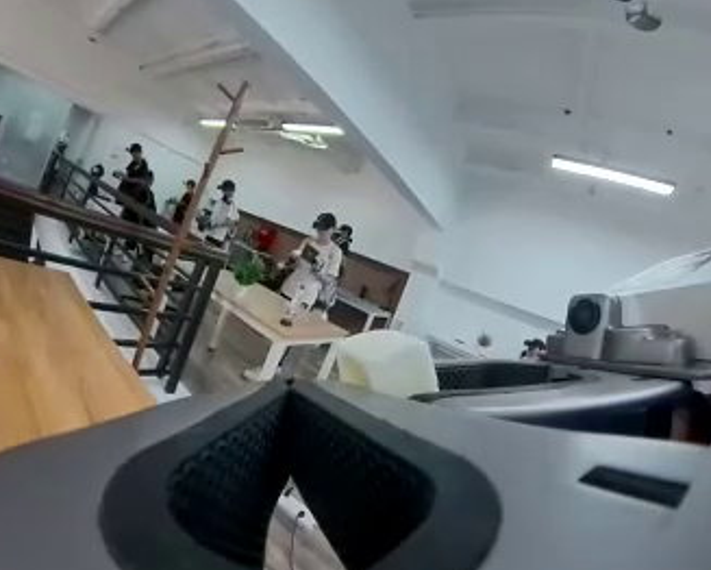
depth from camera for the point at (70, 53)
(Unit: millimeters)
3290
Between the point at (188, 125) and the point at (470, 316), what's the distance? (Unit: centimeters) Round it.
590
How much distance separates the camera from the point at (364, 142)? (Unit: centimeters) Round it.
231
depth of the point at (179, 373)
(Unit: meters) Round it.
1.78
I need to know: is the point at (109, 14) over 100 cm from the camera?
Yes
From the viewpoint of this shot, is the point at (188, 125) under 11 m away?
Yes
